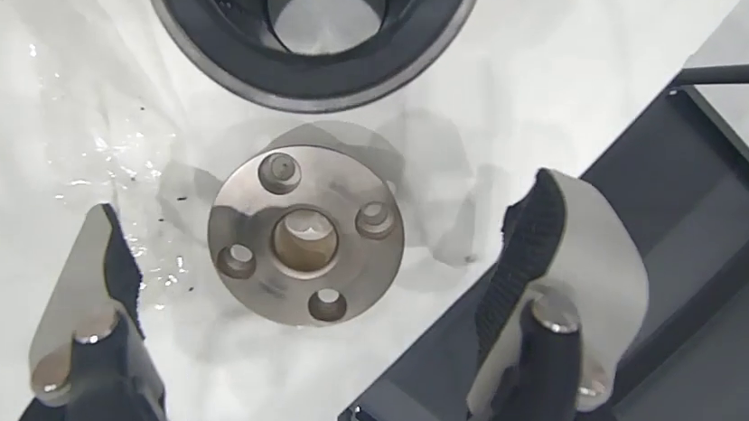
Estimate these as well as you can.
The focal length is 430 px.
Prompt: Would the round metal flange at pixel <307, 239> be narrow enough to fit between fingers spread 0.1 m apart?
Response: Yes

Prompt: Using the thin black bar at pixel <713, 77> as the anchor, say whether the round metal flange at pixel <307, 239> is right or left of it in the image.
Response: Left

Prompt: If the robot picked up the round metal flange at pixel <307, 239>, which way would it have to carry it in the image to reach the thin black bar at pixel <713, 77>, down or up?
Response: Up

Prompt: Would carrying the round metal flange at pixel <307, 239> to the thin black bar at pixel <713, 77> move it farther from the camera or closer to the camera?
Response: Farther

